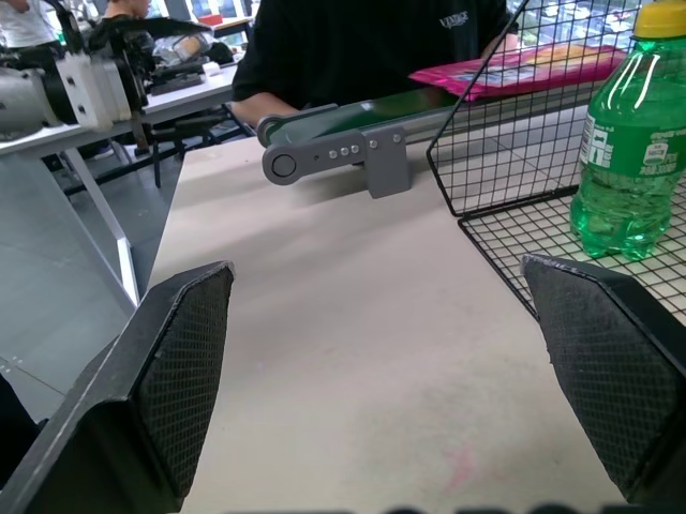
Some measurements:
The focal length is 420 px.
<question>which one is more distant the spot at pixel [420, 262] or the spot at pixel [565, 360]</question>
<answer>the spot at pixel [420, 262]</answer>
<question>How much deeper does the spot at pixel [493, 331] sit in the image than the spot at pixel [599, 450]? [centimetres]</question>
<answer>~19.3 centimeters</answer>
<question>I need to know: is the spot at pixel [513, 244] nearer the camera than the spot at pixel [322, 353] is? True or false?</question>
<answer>false</answer>
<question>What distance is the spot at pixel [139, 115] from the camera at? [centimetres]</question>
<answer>~36.8 centimeters</answer>
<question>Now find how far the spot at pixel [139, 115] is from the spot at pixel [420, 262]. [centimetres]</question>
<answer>~27.4 centimeters</answer>
